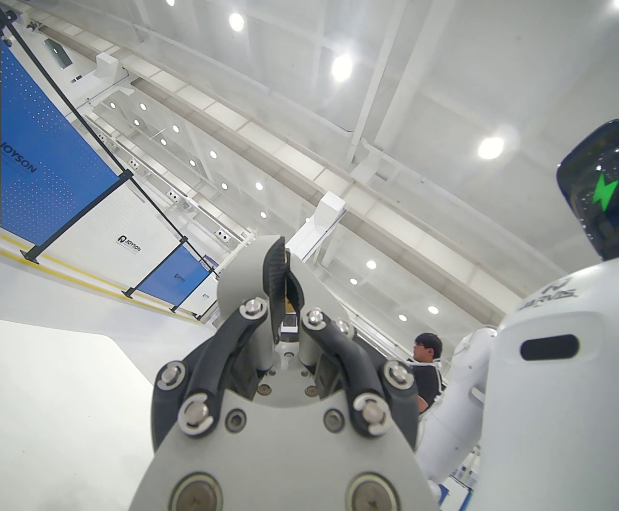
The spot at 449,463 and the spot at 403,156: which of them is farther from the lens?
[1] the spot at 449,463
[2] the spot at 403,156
[2]
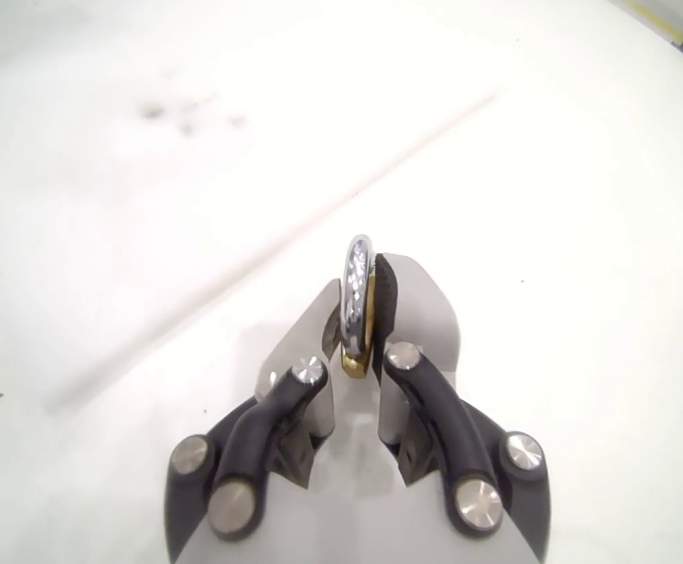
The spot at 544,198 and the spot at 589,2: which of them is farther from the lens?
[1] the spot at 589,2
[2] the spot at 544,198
[1]
